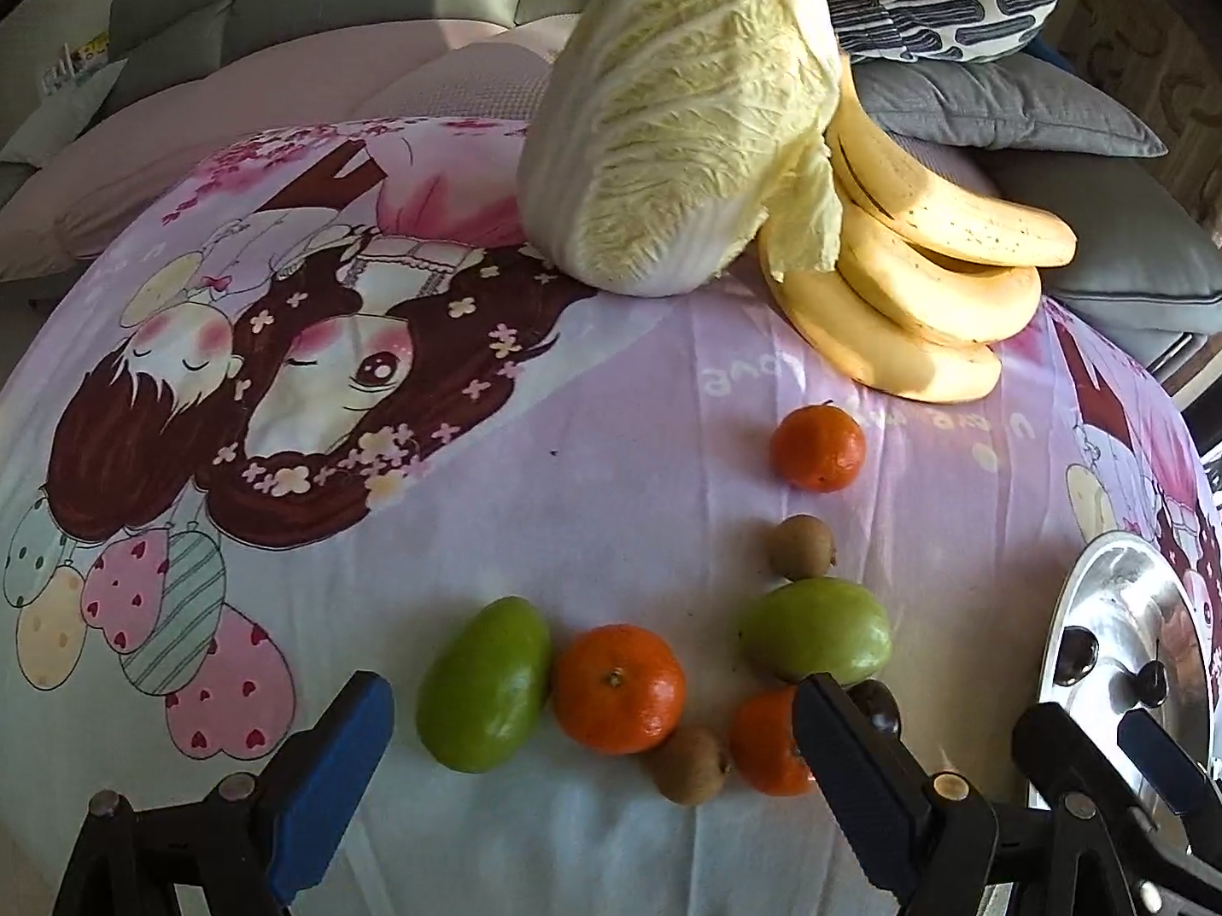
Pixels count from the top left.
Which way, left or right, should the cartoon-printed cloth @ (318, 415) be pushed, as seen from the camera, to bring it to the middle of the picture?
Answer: right
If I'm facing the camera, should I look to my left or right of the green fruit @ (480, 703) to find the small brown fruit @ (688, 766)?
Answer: left
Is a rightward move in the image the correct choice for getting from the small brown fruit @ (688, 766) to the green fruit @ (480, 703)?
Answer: no
